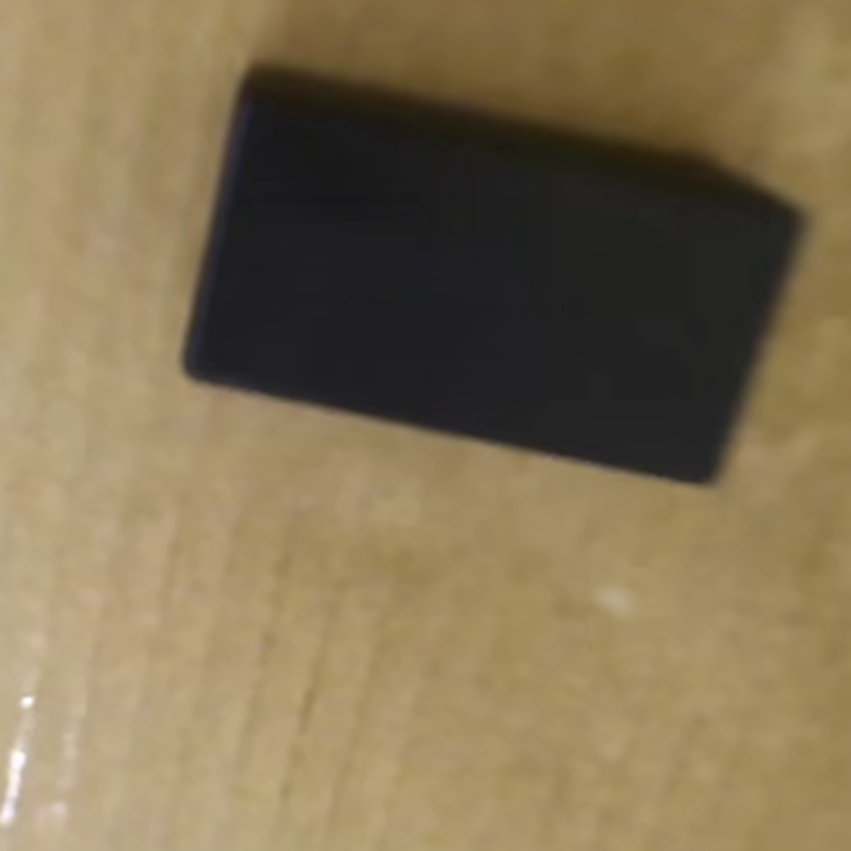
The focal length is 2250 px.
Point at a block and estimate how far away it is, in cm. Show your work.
Pixel: (487, 279)
Edge pixels: (211, 219), (764, 335)
Span in pixels = √((764 − 211)² + (335 − 219)²) = 565 px
True span ≈ 3.6 cm
Depth = focal length × true span / span in pixels = 2250 × 3.6 / 565 = 14.3 cm
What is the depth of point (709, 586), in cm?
17.3
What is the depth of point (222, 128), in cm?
15.6
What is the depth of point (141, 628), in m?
0.174
